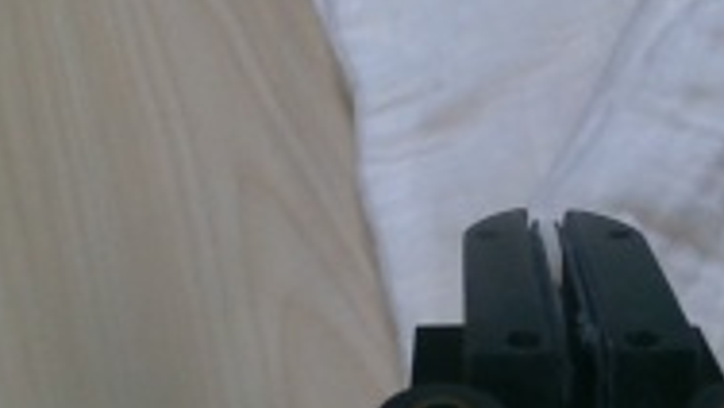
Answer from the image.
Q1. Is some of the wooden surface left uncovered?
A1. Yes, the wooden surface is bare on the left side.

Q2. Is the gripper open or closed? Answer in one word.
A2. Closed

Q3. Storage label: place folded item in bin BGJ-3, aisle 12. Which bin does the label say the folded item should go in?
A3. The label says it should go in bin BGJ-3.

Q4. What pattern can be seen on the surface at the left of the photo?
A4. It has a light brown wood grain pattern with streaky lines.

Q5. Determine whether the point at (483,86) is located at a distance greater than 30 centimetres from the camera.
A5. No

Q6. From the point at (483,86), how far is the point at (140,348)?
A6. 9.7 centimetres

Q7. Need to know how much deeper the towel @ (583,17) is than the point at (648,279).
A7. 11.9 centimetres

Q8. For the log: distance between the point at (352,136) and the towel @ (583,17)?
A8. 6.4 centimetres

